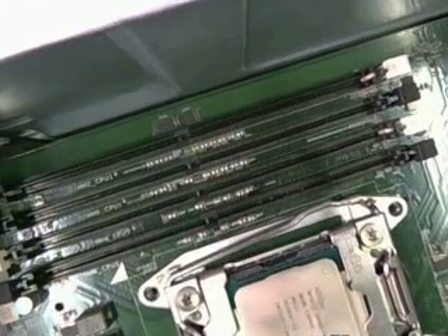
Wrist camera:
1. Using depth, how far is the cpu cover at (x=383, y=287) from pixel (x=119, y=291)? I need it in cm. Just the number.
9
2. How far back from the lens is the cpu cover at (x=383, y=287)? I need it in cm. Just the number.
20
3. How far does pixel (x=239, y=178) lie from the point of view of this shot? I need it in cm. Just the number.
20
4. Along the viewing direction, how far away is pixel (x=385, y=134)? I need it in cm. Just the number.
20
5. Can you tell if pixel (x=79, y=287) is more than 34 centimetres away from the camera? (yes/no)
no
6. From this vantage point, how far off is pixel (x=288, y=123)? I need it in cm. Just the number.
20
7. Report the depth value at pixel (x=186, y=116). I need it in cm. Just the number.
20
